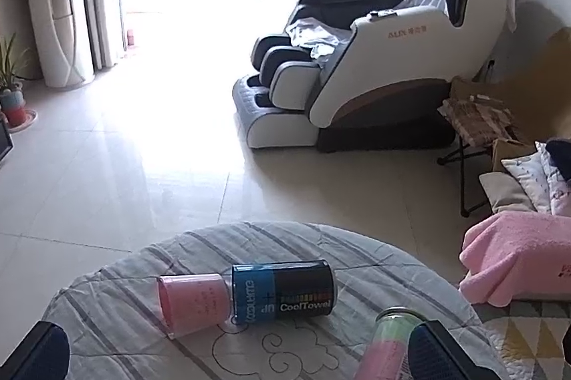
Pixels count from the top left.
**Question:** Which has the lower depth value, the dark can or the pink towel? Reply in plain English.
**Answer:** Of the pink towel and the dark can, the one nearer the lens is the dark can.

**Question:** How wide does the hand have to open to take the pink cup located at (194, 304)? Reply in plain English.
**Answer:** The width across the pink cup located at (194, 304) works out to 7.4 centimetres.

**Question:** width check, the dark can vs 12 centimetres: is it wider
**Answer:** No

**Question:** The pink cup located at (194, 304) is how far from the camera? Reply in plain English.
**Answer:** The pink cup located at (194, 304) has a depth from the camera of 42.0 centimetres.

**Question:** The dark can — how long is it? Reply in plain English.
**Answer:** Taking its longest dimension, the dark can measures about 11.3 centimetres.

